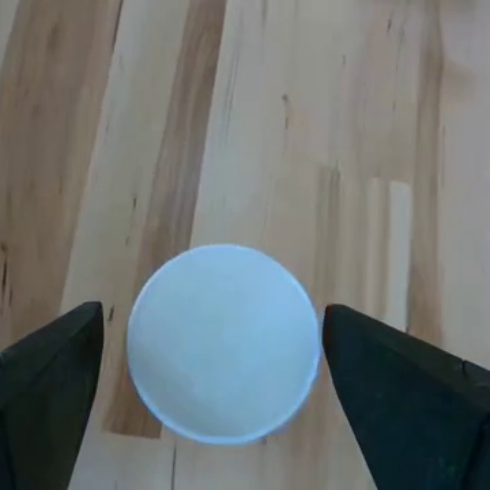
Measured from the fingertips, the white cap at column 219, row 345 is 11 millimeters away.
